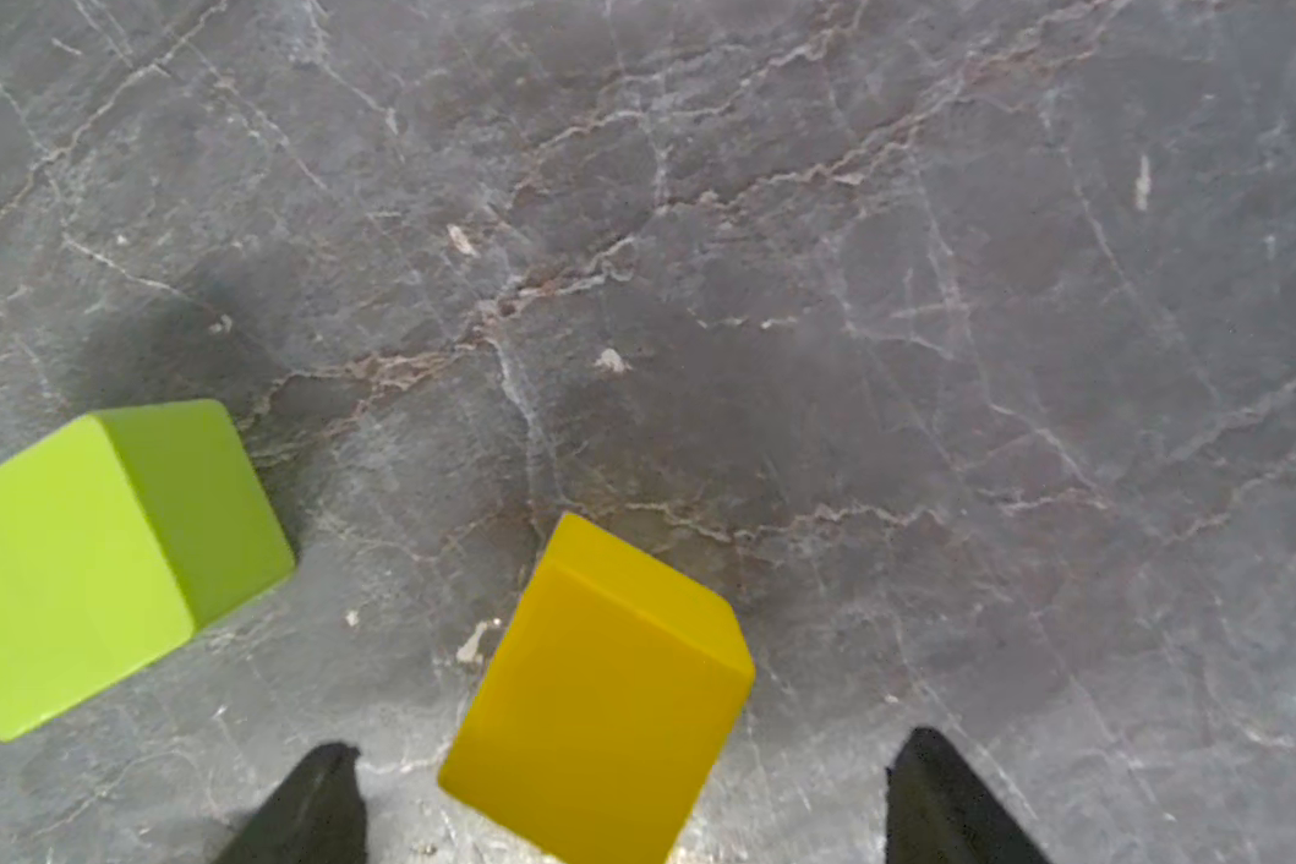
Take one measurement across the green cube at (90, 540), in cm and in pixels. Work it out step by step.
Physical size ≈ 3.0 cm
Edges: (36, 444), (157, 660)
Size in the image = √((157 − 36)² + (660 − 444)²) = 248 px
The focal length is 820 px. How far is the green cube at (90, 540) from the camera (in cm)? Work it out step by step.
Distance from the camera = focal length × physical size ÷ size in the image = 820 × 3.0 ÷ 248 = 9.9 cm
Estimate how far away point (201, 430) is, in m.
0.124
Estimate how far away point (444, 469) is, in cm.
13.3
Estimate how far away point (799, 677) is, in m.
0.130
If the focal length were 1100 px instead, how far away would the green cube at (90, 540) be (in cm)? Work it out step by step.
Distance from the camera = focal length × physical size ÷ size in the image = 1100 × 3.0 ÷ 248 = 13.3 cm
